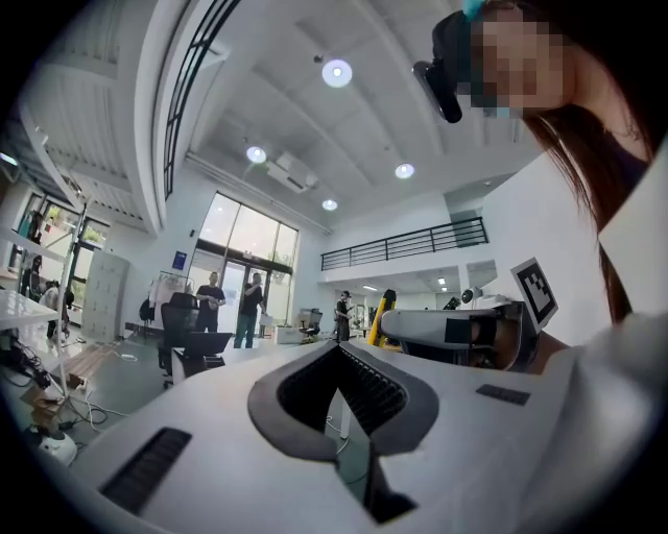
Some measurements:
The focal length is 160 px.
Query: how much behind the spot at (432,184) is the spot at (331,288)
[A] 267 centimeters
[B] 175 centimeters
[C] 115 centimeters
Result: A
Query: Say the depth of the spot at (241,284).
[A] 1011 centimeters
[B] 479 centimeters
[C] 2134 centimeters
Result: B
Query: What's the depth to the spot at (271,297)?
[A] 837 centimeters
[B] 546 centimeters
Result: B
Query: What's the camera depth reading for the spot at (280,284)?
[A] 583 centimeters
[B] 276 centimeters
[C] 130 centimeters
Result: A
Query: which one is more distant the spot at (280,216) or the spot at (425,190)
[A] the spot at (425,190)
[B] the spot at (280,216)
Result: B
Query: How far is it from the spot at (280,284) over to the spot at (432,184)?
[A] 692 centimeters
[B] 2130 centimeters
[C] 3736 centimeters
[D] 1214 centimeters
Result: A
